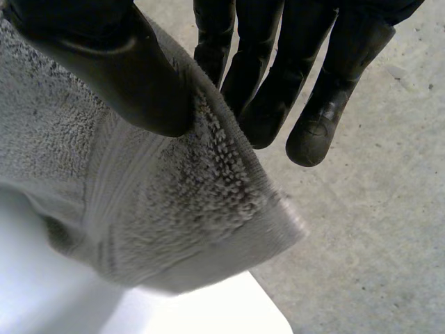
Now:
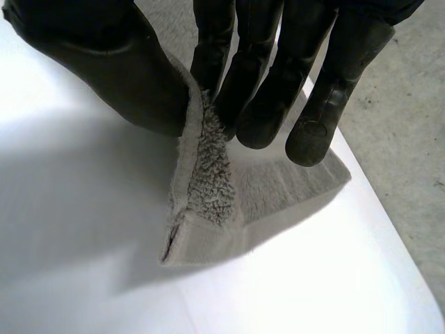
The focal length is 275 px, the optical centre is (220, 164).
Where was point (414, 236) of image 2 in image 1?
[264, 277]
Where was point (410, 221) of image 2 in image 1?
[259, 266]
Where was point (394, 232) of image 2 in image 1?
[250, 277]
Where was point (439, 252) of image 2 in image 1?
[281, 285]
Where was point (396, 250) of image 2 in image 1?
[250, 292]
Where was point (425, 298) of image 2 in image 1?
[277, 324]
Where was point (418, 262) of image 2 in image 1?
[272, 296]
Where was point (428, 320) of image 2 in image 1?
out of view
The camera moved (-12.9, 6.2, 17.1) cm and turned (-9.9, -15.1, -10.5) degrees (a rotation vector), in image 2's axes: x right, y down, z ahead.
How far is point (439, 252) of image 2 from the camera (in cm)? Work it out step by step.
Same point in image 1: (281, 285)
Lens distortion: small
Corrected for the turn = (281, 285) rotated by (9.9, 15.1, 10.5) degrees = (336, 255)
Shift in x = 336 - 439 = -103 px
Pixels from centre = 336 - 220 = 116 px
Depth = (focal length × move right - pixels from centre × move ahead) / shift = (275 × (-12.9) - 116 × 17.1) / (-103) = (-3547.5 - 1983.6) / (-103) = -5531.1 / (-103) = 53.7 cm
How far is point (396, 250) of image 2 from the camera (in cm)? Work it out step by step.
Same point in image 1: (250, 292)
Lens distortion: small
Corrected for the turn = (250, 292) rotated by (9.9, 15.1, 10.5) degrees = (302, 253)
Shift in x = 302 - 396 = -94 px
Pixels from centre = 302 - 220 = 82 px
Depth = (focal length × move right - pixels from centre × move ahead) / shift = (275 × (-12.9) - 82 × 17.1) / (-94) = (-3547.5 - 1402.2) / (-94) = -4949.7 / (-94) = 52.7 cm
